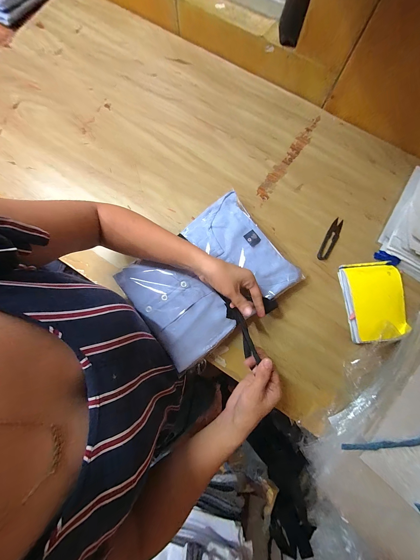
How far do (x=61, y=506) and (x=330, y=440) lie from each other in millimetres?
372

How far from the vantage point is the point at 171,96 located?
0.500m

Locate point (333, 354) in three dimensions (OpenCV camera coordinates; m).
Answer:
(0.229, 0.139, 0.388)

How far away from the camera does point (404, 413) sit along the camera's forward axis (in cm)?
31.8

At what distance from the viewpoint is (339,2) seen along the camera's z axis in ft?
1.115

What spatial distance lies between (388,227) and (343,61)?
1.089 feet

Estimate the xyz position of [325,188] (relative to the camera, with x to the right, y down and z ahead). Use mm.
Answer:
(249, -197, 449)

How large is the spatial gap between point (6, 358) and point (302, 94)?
0.691 meters

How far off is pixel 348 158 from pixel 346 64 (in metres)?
0.166

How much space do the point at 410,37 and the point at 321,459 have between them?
720mm

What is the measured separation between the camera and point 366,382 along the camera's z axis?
0.368 meters

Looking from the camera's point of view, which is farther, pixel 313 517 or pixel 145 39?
pixel 145 39

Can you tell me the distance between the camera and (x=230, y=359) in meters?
0.398

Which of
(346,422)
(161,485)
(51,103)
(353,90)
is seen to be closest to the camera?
(161,485)

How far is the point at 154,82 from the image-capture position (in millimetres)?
509

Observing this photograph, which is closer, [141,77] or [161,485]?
[161,485]

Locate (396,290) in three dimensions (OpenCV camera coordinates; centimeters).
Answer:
(34.9, 2.1, 39.0)

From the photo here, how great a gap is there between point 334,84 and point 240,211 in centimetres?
35.5

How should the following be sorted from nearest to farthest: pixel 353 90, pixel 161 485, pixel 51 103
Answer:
pixel 161 485, pixel 353 90, pixel 51 103

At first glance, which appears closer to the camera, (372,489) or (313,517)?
(372,489)

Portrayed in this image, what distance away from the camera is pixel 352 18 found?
1.138 ft

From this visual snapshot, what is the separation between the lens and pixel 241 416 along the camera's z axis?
290 millimetres

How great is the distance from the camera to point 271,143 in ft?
1.550
